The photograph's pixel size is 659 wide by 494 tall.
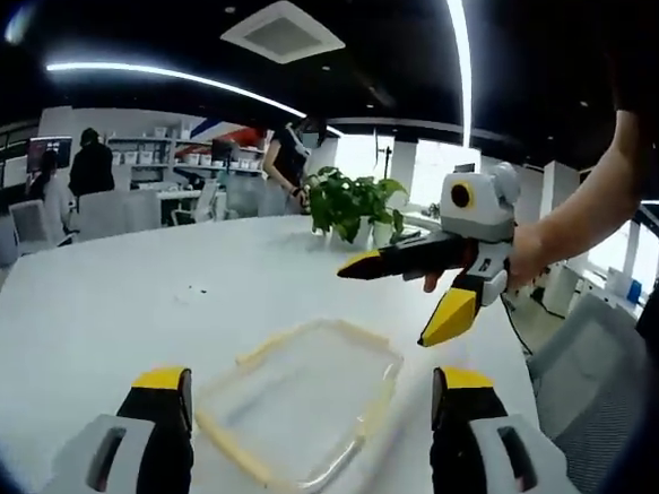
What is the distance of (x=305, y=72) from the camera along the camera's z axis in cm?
306.8

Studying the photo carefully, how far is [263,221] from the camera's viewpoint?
1.205 m

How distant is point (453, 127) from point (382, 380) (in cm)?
517.6

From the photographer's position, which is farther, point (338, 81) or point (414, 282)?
point (338, 81)

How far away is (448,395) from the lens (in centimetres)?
7.2

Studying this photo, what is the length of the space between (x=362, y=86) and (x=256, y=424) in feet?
14.263

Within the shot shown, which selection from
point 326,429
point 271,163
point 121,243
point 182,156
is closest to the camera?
point 326,429

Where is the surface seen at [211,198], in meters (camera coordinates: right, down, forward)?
(-1.443, -0.615, 2.665)

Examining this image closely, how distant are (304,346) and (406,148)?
5.955 m

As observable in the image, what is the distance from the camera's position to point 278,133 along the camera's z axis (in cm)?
159.0

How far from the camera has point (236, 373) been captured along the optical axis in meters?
0.229

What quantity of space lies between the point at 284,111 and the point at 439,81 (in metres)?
3.464

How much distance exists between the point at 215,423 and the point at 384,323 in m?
0.310

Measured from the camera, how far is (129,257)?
475 millimetres

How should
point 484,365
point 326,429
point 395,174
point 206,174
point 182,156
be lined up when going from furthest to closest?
point 395,174 > point 206,174 > point 182,156 > point 484,365 > point 326,429

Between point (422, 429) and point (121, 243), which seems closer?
point (422, 429)

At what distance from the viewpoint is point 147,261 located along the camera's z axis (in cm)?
47.2

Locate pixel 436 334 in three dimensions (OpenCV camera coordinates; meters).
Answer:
(0.064, 0.050, 0.124)

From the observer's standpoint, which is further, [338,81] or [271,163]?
[338,81]

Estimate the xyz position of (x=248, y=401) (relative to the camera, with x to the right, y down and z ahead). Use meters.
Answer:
(-0.081, 0.154, 0.193)

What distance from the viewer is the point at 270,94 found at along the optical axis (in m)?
3.883

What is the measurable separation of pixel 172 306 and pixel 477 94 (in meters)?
4.087

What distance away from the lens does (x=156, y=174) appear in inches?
158.07
